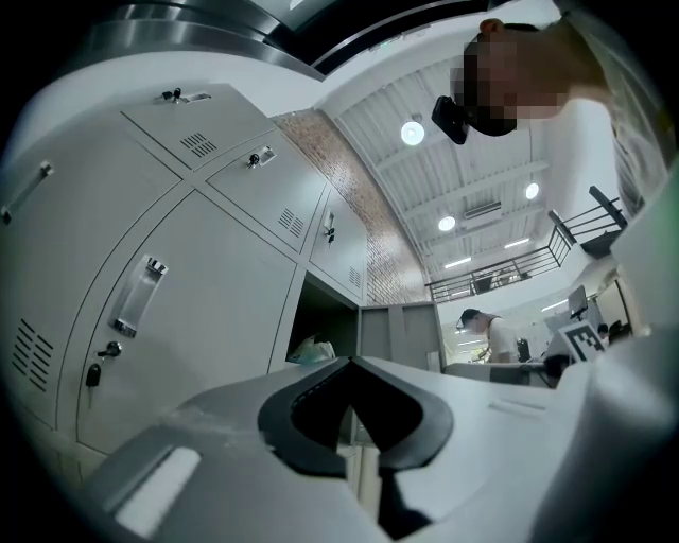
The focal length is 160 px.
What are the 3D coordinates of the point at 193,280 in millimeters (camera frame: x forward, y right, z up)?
(186, -218, -11)

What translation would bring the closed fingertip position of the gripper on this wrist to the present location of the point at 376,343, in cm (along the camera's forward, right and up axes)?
(34.1, 9.4, -15.7)

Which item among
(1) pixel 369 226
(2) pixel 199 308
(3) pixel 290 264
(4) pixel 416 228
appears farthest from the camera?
(4) pixel 416 228

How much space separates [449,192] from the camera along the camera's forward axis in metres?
3.697

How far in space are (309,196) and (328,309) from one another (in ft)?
1.258

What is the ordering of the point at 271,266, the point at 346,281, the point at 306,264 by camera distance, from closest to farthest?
1. the point at 271,266
2. the point at 306,264
3. the point at 346,281

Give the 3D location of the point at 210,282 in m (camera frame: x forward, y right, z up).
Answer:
(0.206, -0.202, -0.015)

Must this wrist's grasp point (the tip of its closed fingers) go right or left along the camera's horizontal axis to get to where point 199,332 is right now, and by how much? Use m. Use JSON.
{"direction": "left", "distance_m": 0.207}

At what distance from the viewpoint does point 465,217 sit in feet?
13.254

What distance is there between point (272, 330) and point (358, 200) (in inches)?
83.18

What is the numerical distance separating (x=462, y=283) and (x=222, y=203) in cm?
546.2

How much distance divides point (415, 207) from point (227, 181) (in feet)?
16.302

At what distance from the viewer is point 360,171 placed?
273.7 cm

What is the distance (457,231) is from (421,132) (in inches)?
133.93

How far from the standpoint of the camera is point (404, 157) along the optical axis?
10.432 ft

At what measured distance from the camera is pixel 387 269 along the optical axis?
83.23 inches

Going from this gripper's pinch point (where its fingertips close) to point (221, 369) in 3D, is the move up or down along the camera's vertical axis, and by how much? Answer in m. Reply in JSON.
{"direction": "down", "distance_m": 0.087}

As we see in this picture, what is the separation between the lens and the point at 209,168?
235 mm

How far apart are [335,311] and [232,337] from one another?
377 mm

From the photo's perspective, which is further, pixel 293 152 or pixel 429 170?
pixel 429 170

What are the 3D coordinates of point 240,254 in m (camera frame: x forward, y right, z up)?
(0.260, -0.183, 0.034)

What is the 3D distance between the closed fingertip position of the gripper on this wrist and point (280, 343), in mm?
215

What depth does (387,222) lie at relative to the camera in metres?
2.992

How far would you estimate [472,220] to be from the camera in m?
3.989

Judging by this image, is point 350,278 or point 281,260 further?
point 350,278

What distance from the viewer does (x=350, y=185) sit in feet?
6.699
